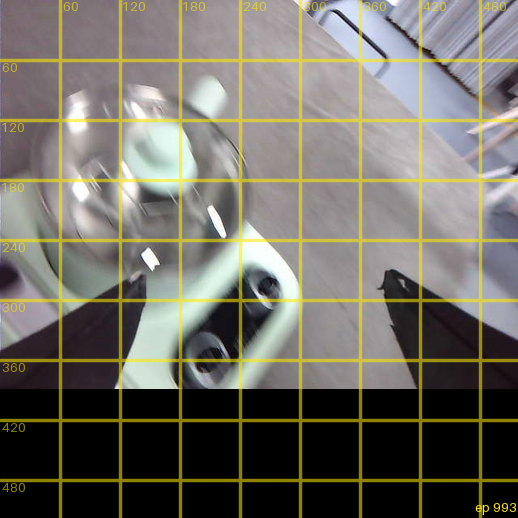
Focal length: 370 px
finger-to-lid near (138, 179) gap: 0.159 m
